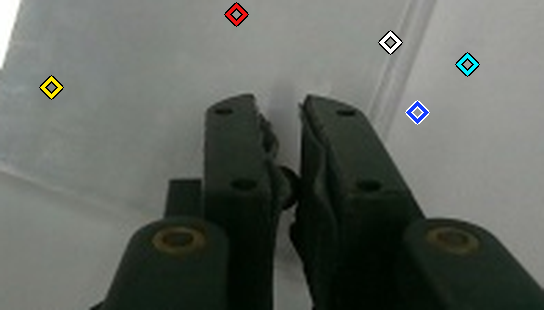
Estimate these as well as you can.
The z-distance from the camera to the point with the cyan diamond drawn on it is 116 mm.
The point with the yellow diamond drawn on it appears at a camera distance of 115 mm.
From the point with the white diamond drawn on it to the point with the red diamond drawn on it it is 30 mm.
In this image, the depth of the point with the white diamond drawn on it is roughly 116 mm.
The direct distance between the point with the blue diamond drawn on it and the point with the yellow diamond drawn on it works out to 71 mm.
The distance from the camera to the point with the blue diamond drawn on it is 117 mm.
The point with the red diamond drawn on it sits 117 mm from the camera.
